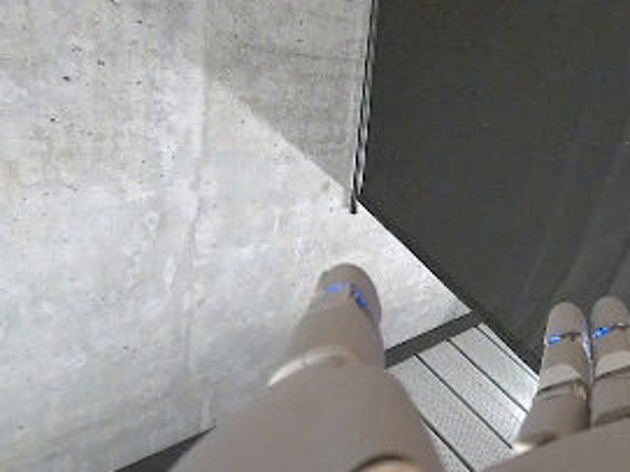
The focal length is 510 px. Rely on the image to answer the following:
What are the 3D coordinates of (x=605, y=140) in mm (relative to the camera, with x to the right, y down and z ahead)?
(466, -149, 760)

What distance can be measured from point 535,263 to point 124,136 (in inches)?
30.43

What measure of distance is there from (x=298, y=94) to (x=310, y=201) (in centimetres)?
27.1

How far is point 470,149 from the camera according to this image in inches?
40.54

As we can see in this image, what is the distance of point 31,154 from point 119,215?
178 millimetres

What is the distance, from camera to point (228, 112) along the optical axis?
116.5 cm

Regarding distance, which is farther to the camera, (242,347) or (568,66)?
(242,347)

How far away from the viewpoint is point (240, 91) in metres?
1.153

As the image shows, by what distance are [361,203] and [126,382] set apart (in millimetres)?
673

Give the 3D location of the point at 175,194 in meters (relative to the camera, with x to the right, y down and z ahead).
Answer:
(-0.258, -0.072, 1.192)

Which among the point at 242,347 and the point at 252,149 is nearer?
the point at 252,149

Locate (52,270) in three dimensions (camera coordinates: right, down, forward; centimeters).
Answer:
(-44.8, 6.7, 113.3)

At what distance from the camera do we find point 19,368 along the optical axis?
119.5 centimetres

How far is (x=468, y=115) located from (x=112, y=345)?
2.928ft

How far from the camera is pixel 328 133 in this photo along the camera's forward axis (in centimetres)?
132.3

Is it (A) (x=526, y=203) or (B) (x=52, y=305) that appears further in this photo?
(B) (x=52, y=305)

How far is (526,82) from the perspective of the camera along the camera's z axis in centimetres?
87.8

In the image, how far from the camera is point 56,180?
1.055 m

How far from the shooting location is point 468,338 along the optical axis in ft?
6.746

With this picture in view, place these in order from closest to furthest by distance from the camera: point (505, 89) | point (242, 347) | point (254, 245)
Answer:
1. point (505, 89)
2. point (254, 245)
3. point (242, 347)

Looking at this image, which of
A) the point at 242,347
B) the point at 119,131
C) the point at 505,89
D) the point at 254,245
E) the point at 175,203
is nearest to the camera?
the point at 505,89

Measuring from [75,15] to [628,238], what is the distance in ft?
2.979

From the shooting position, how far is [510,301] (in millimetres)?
1000
